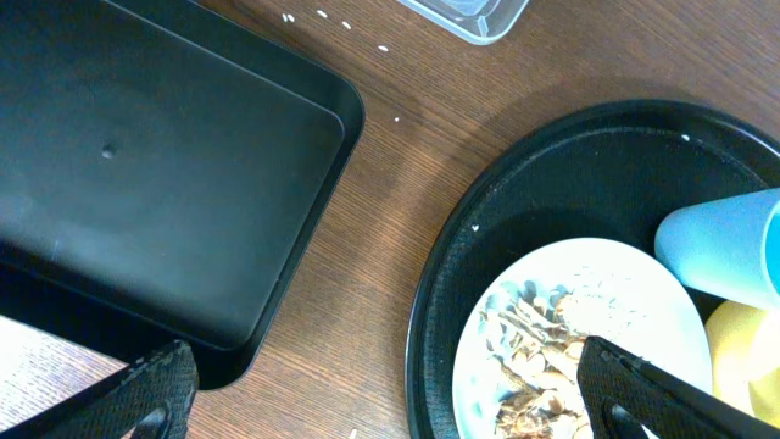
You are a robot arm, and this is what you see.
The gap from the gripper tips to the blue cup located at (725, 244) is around 24.0 centimeters.
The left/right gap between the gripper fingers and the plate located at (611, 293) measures 15.7 centimeters right.
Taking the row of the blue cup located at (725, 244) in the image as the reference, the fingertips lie below it.
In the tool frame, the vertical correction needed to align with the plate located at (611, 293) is 9.7 centimeters down.
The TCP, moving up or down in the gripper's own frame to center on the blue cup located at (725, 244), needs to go 4.2 centimeters down.
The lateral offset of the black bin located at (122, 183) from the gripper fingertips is 16.4 centimeters left.
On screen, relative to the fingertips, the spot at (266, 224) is higher.
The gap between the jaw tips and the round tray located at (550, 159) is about 23.2 centimeters.
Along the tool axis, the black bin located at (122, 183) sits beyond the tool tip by 15.4 centimeters.
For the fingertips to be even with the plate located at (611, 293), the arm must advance 15.8 centimeters.
